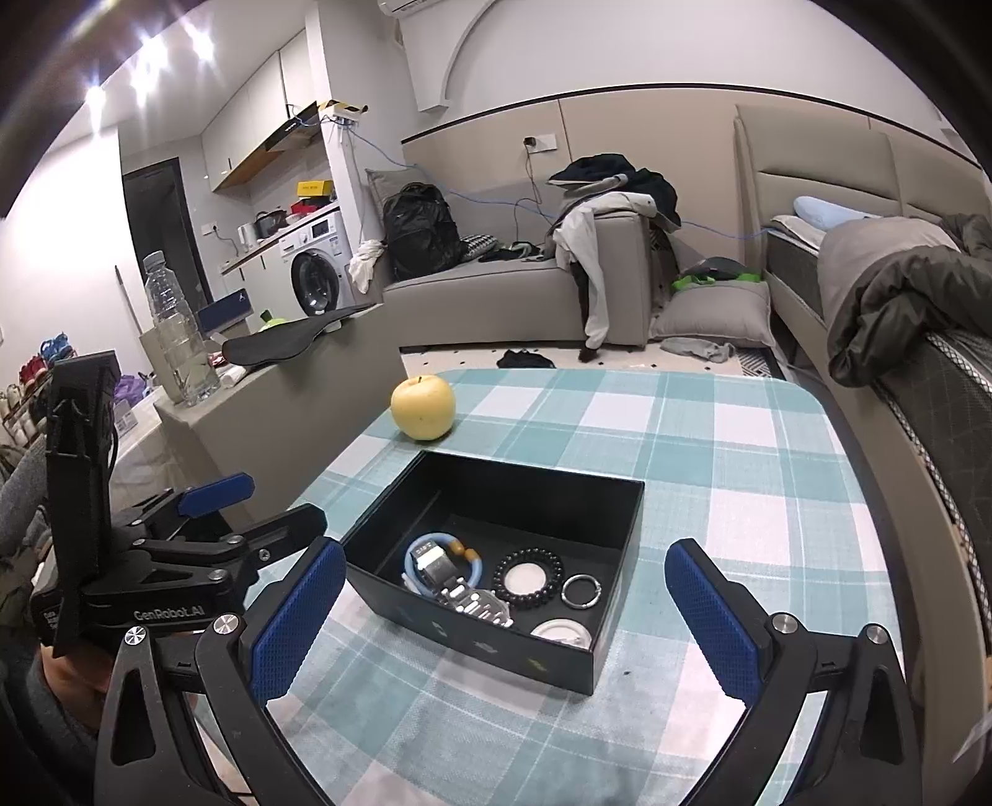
check: width of the yellow apple < 5 centimeters?
Nope.
I'd like the distance from the camera to the plastic bottle. (Unit: centimetres)
Its depth is about 35.6 centimeters.
In this picture, how far from the camera is the box @ [497, 508], in centimetres?
Roughly 30.0 centimeters from the viewpoint.
